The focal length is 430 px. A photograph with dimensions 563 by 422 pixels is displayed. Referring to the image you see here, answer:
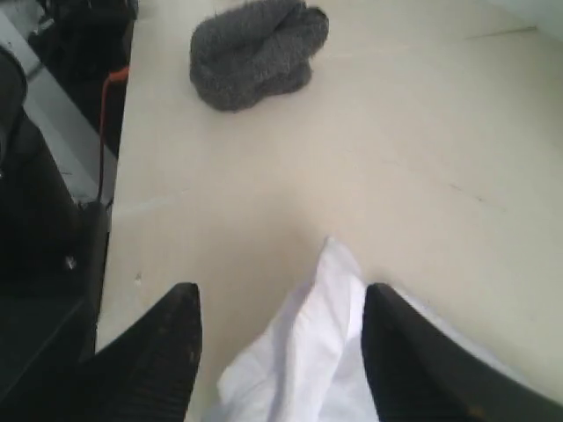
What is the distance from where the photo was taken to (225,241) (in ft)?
1.270

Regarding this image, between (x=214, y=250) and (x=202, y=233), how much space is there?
0.081 ft

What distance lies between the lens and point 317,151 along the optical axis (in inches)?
19.10

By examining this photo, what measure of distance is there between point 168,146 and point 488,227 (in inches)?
13.68

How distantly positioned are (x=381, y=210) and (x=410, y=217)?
2.7 centimetres

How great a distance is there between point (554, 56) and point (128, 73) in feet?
2.096

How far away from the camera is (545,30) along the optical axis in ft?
2.259

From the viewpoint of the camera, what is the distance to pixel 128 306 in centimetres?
33.8

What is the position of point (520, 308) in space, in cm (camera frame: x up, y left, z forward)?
(-8.4, -17.6, 32.0)

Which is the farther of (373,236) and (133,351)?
(373,236)

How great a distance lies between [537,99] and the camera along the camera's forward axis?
0.552 metres

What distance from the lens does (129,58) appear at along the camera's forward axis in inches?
28.34

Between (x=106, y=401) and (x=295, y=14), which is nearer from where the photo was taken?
(x=106, y=401)

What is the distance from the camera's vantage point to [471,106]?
0.545 metres

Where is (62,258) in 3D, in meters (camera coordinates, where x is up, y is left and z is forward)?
(-0.053, 0.178, 0.358)

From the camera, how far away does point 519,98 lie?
556mm

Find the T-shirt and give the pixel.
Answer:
(325, 352)

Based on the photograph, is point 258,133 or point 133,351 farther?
point 258,133
